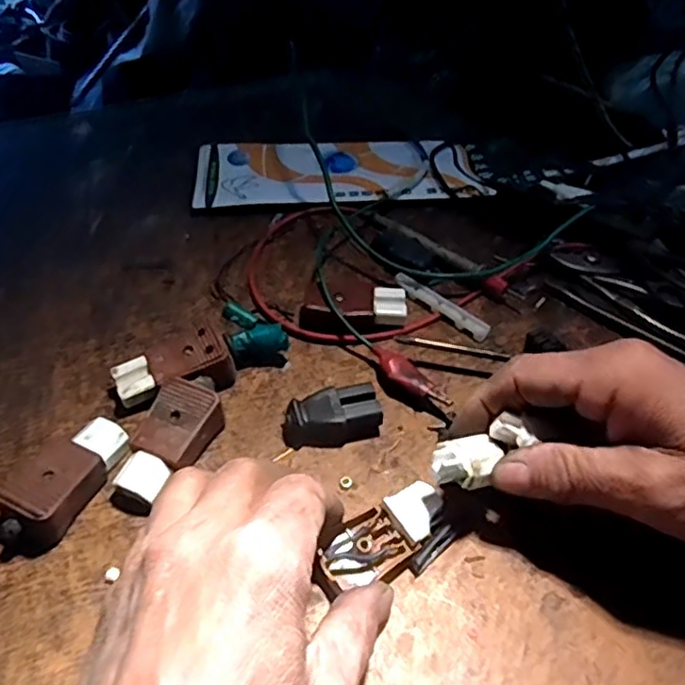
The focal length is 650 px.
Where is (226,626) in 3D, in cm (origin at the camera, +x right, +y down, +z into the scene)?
(-3.3, 8.2, 18.7)

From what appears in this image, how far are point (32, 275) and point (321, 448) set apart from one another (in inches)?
8.88

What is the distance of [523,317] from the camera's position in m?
0.39

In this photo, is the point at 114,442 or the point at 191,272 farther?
the point at 191,272

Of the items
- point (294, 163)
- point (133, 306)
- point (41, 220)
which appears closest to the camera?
point (133, 306)

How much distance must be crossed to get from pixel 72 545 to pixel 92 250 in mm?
210

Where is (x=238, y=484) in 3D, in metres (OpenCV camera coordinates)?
(-0.038, 0.052, 0.239)

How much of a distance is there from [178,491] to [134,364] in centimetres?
11.1

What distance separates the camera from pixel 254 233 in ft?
1.43

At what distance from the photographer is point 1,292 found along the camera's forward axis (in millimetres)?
400

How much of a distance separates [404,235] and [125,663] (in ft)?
0.99

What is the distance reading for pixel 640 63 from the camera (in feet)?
1.72

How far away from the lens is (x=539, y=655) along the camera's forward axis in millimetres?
259

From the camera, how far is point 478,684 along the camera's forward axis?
9.90 inches

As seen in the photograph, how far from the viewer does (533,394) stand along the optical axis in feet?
0.88

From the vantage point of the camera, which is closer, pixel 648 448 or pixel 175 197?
pixel 648 448

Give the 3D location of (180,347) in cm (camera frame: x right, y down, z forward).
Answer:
(-8.5, 0.3, 34.0)

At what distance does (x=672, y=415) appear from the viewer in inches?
9.36

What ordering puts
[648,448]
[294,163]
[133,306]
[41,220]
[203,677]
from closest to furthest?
[203,677] → [648,448] → [133,306] → [41,220] → [294,163]

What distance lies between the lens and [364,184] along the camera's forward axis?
1.544 ft

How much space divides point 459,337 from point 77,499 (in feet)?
0.71

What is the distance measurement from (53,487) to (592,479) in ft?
0.74

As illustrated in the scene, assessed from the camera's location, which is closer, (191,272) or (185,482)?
(185,482)
